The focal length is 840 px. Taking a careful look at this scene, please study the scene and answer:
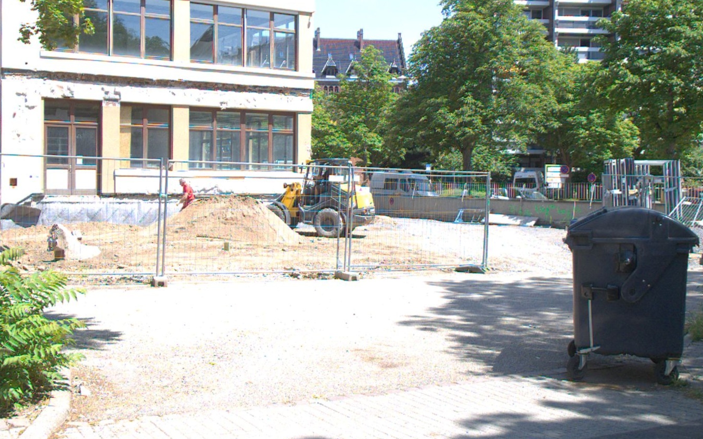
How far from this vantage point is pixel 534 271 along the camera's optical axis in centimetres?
1775

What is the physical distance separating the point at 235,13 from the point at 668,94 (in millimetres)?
18659

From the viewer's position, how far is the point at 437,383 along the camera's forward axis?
7.07 meters

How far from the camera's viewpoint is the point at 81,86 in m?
31.6

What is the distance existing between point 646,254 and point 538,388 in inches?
55.0

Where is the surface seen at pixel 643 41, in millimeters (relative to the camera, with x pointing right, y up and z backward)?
(12684, 7383, -37093)

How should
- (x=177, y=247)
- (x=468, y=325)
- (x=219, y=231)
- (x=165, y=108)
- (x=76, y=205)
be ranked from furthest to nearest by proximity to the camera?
(x=165, y=108) → (x=76, y=205) → (x=219, y=231) → (x=177, y=247) → (x=468, y=325)

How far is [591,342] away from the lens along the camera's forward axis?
7.41m

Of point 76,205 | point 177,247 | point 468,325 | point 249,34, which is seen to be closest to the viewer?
point 468,325

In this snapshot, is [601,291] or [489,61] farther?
[489,61]

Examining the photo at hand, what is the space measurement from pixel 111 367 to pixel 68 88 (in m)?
26.4

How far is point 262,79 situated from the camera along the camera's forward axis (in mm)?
35851

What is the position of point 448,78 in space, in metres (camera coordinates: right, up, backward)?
(5.33, 7.42, -46.50)

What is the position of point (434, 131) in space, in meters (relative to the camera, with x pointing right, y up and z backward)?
(4.74, 4.79, -48.39)

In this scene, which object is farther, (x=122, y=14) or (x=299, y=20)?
(x=299, y=20)

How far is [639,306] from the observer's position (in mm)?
7169

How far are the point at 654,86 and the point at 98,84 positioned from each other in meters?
24.0

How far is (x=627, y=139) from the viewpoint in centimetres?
6182

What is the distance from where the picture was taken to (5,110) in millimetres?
30092

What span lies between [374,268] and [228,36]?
88.4 feet

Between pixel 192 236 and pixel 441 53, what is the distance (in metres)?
25.3

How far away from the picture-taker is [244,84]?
116 ft

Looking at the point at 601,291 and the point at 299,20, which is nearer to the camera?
the point at 601,291
